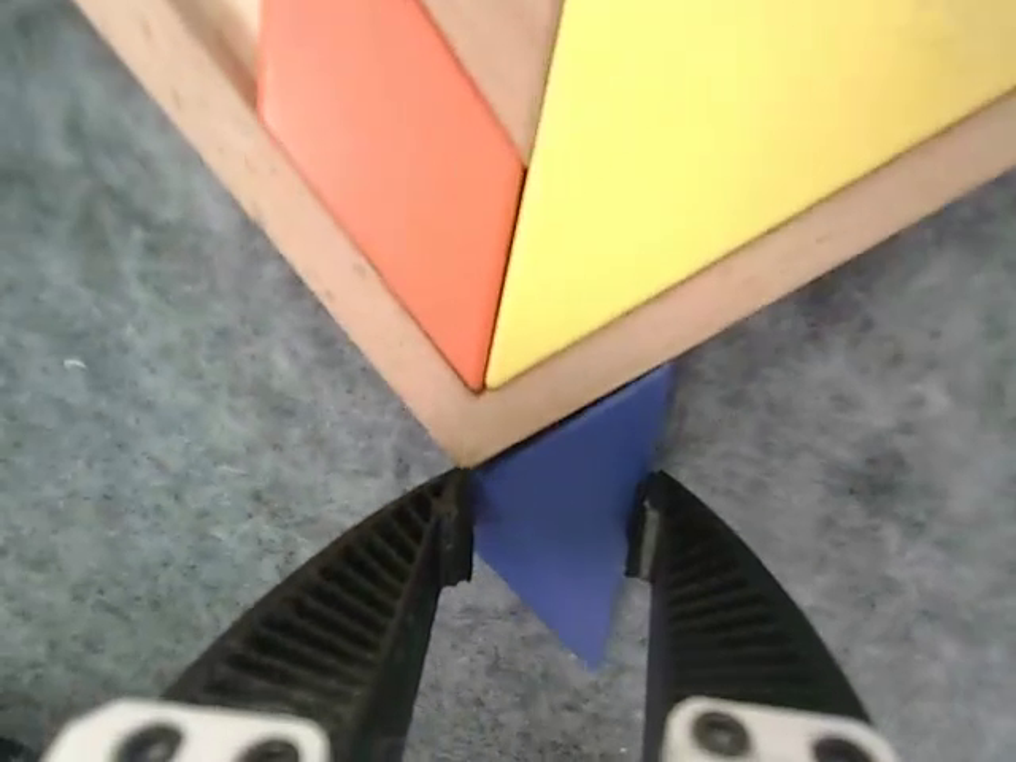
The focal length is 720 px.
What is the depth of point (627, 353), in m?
0.106
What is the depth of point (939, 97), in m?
0.089
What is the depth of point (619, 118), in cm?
9.2
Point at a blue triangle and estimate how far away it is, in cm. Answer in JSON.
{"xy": [556, 499], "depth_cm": 11.9}
